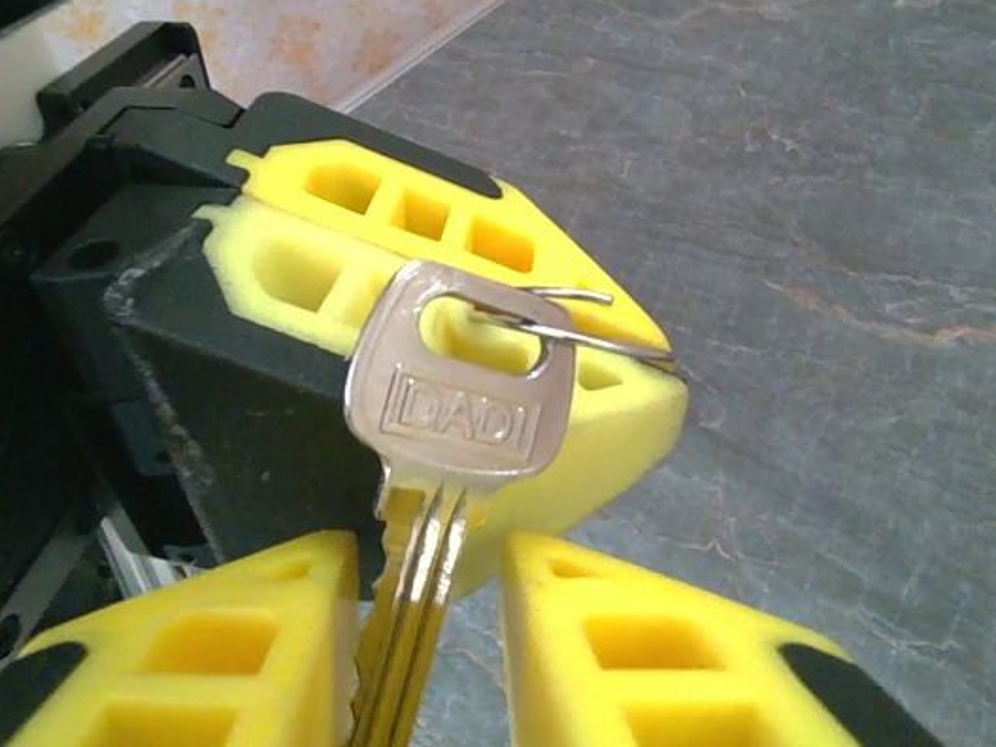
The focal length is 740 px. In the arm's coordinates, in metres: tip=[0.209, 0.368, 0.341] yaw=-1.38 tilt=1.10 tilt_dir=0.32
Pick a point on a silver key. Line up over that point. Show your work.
Silver key: pixel (461, 389)
Where the gripper would land: (431, 565)
Gap right in the image ≈ 0.009 m
Gap up in the image ≈ 0.010 m
Image right, in the arm's axes = (cos(yaw), sin(yaw)) = (cos(-1.38), sin(-1.38)) = (0.190, -0.982)
Image up, in the arm's axes = (-sin(yaw), cos(yaw)) = (0.982, 0.190)
Move = gap right × image right + gap up × image up = 0.009 × (0.190, -0.982) + 0.010 × (0.982, 0.190) = (0.012, -0.007) m
New position = tip + move = (0.209, 0.368) + (0.012, -0.007) = (0.221, 0.361) m
Length of the move = √(0.012² + (-0.007)²) = 0.014 m
Lined up before moving (within 0.02 m)? 0.014 < 0.02, so yes
